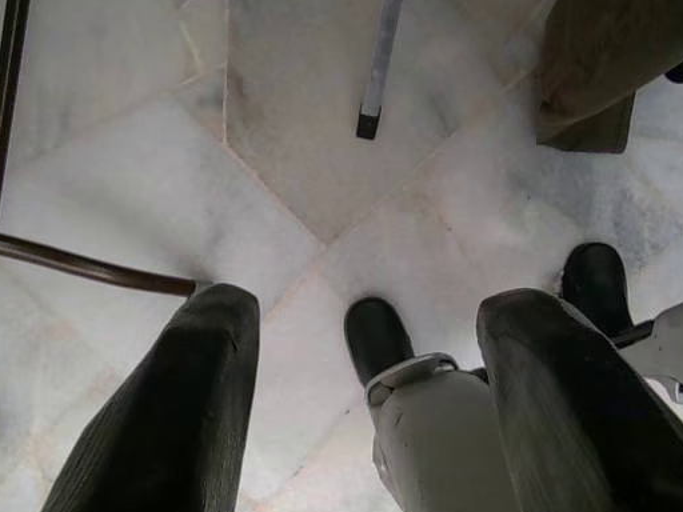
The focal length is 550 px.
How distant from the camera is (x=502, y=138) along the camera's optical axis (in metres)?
0.66

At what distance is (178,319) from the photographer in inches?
3.67

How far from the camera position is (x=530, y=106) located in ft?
2.14

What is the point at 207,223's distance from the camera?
65.2 cm

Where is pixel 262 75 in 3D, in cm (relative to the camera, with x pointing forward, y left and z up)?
(64.5, 9.3, 21.1)

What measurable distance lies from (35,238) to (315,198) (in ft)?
1.11

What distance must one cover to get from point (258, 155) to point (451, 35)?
0.27 meters

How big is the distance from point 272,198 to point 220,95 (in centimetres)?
13.4

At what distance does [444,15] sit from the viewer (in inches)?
25.45

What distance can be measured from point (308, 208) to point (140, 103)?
23.4 centimetres

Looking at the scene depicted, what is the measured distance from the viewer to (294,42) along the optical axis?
2.110 feet

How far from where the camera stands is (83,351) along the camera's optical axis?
0.66m

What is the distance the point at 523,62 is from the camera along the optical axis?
650 millimetres

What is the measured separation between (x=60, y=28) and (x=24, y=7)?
11.5 centimetres

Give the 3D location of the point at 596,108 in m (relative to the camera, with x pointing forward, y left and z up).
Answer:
(0.510, -0.236, 0.136)

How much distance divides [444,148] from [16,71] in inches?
18.12

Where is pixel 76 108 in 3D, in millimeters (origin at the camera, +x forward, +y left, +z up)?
(645, 313, 174)

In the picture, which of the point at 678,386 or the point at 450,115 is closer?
the point at 678,386

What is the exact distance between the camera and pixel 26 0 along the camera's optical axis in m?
0.53

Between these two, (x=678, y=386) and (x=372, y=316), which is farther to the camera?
(x=372, y=316)
